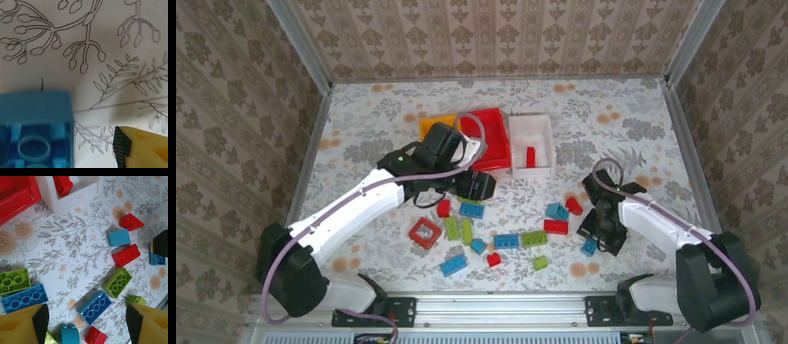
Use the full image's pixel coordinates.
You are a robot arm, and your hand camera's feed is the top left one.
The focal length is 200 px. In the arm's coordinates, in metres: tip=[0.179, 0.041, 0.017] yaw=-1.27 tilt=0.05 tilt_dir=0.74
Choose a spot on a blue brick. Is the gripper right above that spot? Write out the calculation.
Blue brick: pixel (30, 142)
Going straight down, the gripper lands at: (58, 136)
Error right in the picture ≈ -0.011 m
Error up in the picture ≈ 0.009 m, ignoring height (the point only appears below the landing spot because of the viewpoint)
Picture right, in the arm's axes = (cos(yaw), sin(yaw)) = (cos(-1.27), sin(-1.27)) = (0.296, -0.955)
Picture up, in the arm's axes = (-sin(yaw), cos(yaw)) = (0.955, 0.296)
Move = error right · picture right + error up · picture up = -0.011 · (0.296, -0.955) + 0.009 · (0.955, 0.296) = (0.005, 0.013) m
Target = tip + move = (0.179, 0.041) + (0.005, 0.013) = (0.184, 0.054) m
Length of the move = √(0.005² + 0.013²) = 0.014 m
Lined up (within 0.02 m)? 0.014 < 0.02, so yes
